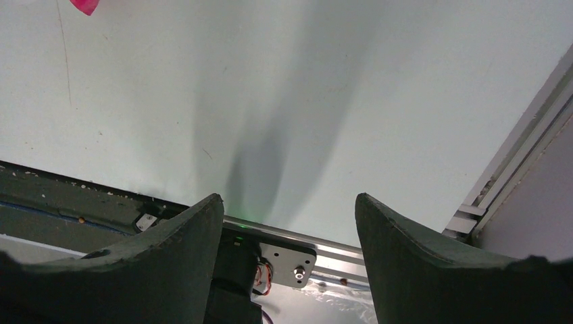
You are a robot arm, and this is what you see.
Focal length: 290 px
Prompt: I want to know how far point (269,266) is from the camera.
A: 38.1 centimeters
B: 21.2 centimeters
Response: A

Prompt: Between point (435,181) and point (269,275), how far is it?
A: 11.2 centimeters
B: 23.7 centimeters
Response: B

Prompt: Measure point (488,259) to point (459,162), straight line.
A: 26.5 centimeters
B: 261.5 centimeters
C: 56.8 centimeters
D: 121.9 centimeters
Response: A

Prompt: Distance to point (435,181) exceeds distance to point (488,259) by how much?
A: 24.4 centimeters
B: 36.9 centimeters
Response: A

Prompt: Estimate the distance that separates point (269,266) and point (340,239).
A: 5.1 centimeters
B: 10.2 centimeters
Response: B

